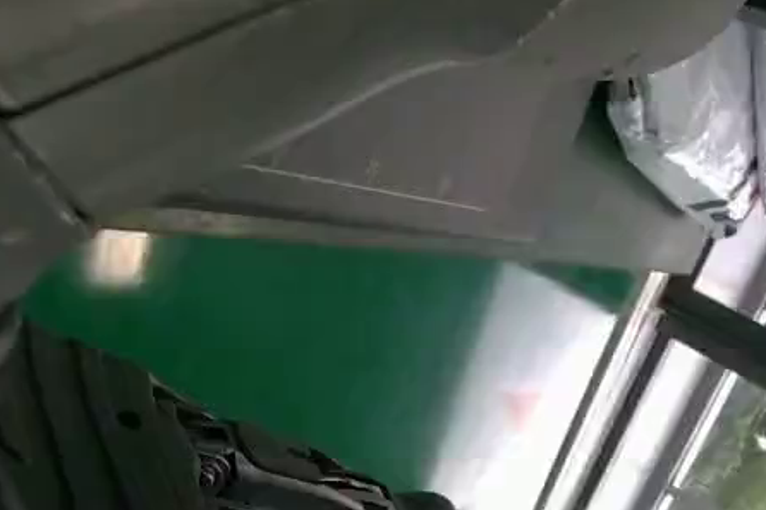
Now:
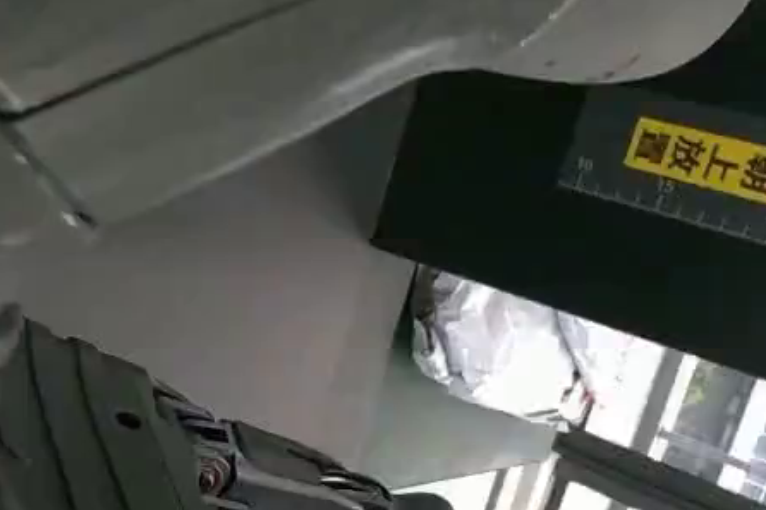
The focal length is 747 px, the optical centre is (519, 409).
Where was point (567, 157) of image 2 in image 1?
out of view
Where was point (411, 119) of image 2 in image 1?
out of view
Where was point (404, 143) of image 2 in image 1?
out of view
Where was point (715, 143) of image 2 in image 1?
out of view
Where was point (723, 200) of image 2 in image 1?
out of view
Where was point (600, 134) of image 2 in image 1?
out of view
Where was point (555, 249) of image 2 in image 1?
out of view
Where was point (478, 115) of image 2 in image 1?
out of view
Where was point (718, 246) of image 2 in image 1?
out of view
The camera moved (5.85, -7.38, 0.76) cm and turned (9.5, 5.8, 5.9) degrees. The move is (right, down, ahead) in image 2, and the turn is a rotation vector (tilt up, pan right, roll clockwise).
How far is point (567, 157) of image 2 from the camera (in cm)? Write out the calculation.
Match in image 1: out of view, so can't triangulate
Estimated depth ≈ 33.5 cm
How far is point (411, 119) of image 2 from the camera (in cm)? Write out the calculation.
Match in image 1: out of view, so can't triangulate
Estimated depth ≈ 36.8 cm
